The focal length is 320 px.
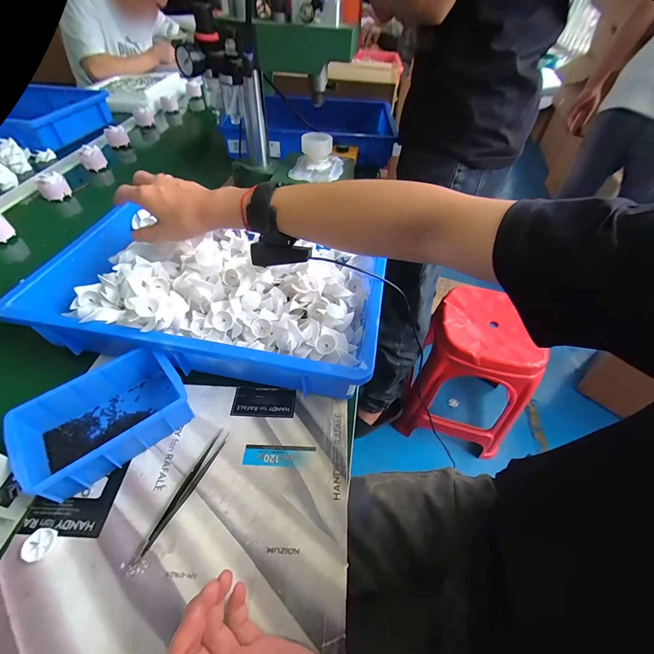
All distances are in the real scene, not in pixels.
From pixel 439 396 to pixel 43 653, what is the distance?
1.178 m

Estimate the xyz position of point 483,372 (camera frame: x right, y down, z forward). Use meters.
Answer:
(0.406, 0.119, 0.842)

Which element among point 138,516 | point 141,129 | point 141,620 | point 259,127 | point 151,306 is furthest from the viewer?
point 141,129

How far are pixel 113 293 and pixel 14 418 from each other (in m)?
0.160

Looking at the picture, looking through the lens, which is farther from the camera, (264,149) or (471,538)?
(264,149)

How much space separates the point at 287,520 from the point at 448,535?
0.755 feet

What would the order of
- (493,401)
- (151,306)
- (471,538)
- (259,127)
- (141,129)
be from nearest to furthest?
(151,306)
(471,538)
(259,127)
(141,129)
(493,401)

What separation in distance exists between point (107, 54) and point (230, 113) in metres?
1.176

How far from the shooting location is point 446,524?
0.413 metres

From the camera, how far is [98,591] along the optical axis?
10.54 inches

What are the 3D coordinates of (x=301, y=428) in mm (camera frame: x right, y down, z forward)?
(-29, 114, 363)

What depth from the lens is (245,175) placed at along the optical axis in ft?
2.239

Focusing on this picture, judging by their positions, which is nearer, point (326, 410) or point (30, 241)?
point (326, 410)

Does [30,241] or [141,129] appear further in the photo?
[141,129]

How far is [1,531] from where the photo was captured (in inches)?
11.52

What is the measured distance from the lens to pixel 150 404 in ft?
1.218

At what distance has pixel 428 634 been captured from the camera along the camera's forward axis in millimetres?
369

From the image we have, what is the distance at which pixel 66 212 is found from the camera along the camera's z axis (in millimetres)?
707

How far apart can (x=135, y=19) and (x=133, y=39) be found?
0.073 metres

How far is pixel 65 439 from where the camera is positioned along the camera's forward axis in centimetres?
34.1

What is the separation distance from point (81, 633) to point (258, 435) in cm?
19.6

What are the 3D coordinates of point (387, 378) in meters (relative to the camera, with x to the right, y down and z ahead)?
(0.177, 0.151, 0.947)

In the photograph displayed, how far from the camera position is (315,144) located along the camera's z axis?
0.635 meters
